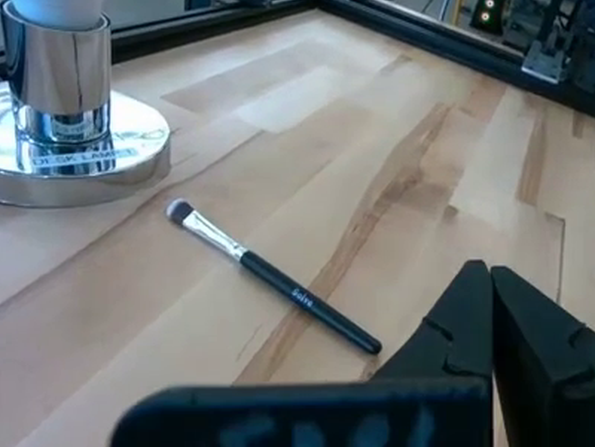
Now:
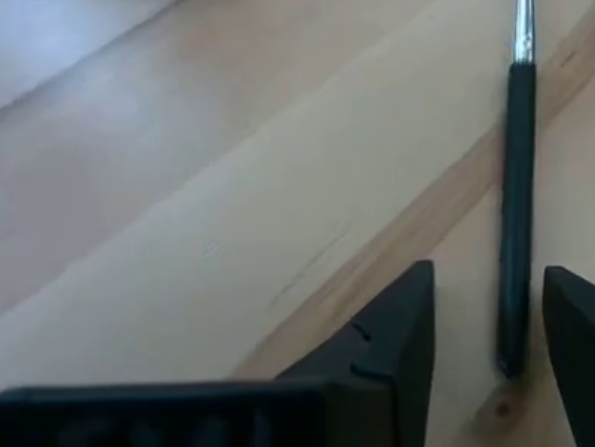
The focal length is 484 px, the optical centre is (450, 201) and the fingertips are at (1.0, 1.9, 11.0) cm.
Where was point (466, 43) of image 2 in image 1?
[302, 227]
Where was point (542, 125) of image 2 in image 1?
[349, 260]
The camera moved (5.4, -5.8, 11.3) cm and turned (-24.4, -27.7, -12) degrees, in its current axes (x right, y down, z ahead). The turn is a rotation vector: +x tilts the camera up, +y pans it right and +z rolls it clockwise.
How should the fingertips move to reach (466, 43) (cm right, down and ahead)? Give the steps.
In image 1: (302, 227)
Lens distortion: small
With the camera's turn undone = (302, 227) rotated by (24.4, 27.7, 12) degrees = (562, 3)
Parallax in x = 562 - 466 = 96 px
Pixels from centre = 562 - 450 = 112 px
Depth = (focal length * move right - pixels from centre * move ahead) / parallax = (484 * 5.4 - 112 * 11.3) / 96 = (2613.6 - 1265.6) / 96 = 1348 / 96 = 14.0 cm
Right of the camera = (x - centre x) * depth / focal length = (466 - 450) * 14.0 / 484 = 0.5 cm
Down from the camera = (y - centre y) * depth / focal length = (43 - 201) * 14.0 / 484 = -4.6 cm
From the fingertips = (right, down, depth) - fingertips = (0.5, -4.6, 14.0) - (1.0, 1.9, 11.0) = (-0.5, -6.5, 3.0) cm
Would the fingertips close on that exact spot? no
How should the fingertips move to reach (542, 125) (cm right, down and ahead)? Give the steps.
In image 1: (349, 260)
Lens distortion: small
With the camera's turn undone = (349, 260) rotated by (24.4, 27.7, 12) degrees = (604, 47)
Parallax in y = 47 - 125 = -78 px
Pixels from centre = 47 - 201 = -154 px
Depth = (focal length * move down - pixels from centre * move ahead) / parallax = (484 * (-5.8) - (-154) * 11.3) / (-78) = (-2807.2 - (-1740.2)) / (-78) = -1067 / (-78) = 13.7 cm
Right of the camera = (x - centre x) * depth / focal length = (542 - 450) * 13.7 / 484 = 2.6 cm
Down from the camera = (y - centre y) * depth / focal length = (125 - 201) * 13.7 / 484 = -2.2 cm
From the fingertips = (right, down, depth) - fingertips = (2.6, -2.2, 13.7) - (1.0, 1.9, 11.0) = (1.6, -4.1, 2.7) cm
Would the fingertips close on that exact spot? no
